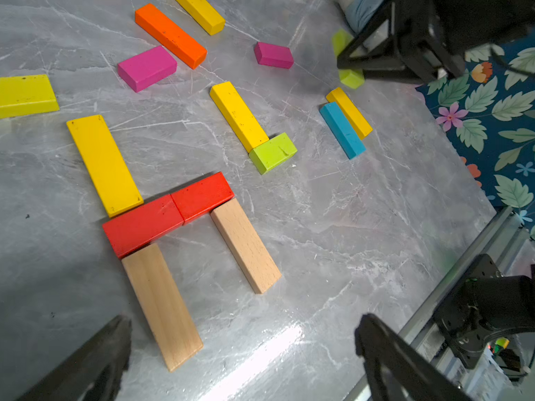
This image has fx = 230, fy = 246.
[INFO] range to the yellow stem bar at (104, 163) (centimeters): 20.8
[INFO] est. length of the yellow stem bar at (104, 163) (centimeters): 9.1
